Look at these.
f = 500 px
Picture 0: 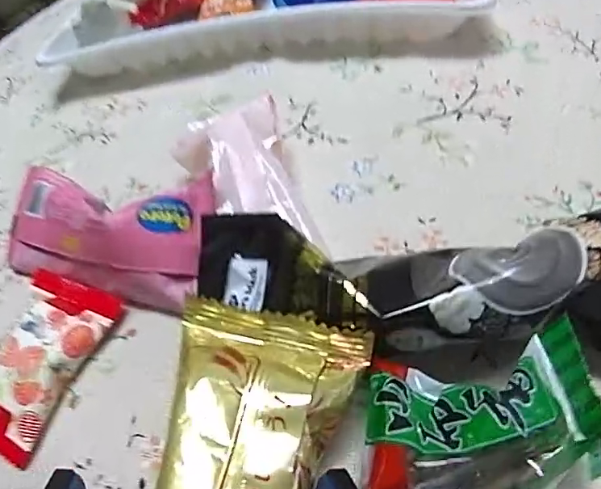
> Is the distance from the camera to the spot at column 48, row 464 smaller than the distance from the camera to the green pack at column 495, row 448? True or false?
false
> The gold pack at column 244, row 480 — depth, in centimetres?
9.8
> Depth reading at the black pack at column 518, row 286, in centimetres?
11.0
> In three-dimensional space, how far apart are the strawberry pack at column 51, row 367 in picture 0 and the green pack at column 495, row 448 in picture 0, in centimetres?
13.4
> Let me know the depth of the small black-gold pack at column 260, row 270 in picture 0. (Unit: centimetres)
12.7
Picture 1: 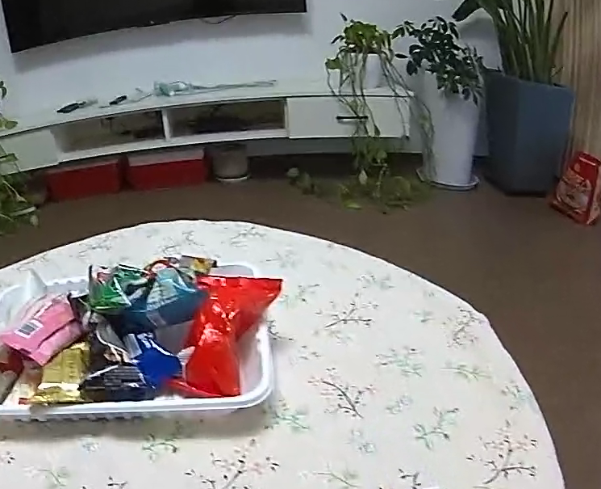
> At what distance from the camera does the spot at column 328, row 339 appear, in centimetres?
41.6
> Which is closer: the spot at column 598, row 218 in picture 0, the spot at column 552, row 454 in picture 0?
spot at column 552, row 454 in picture 0
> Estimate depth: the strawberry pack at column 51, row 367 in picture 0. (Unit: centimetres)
14.4
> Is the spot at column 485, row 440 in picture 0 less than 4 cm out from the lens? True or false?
false
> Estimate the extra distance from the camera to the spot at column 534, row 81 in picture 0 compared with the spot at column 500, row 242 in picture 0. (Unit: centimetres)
5.6
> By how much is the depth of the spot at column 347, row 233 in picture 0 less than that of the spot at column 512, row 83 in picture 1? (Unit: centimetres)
167.7
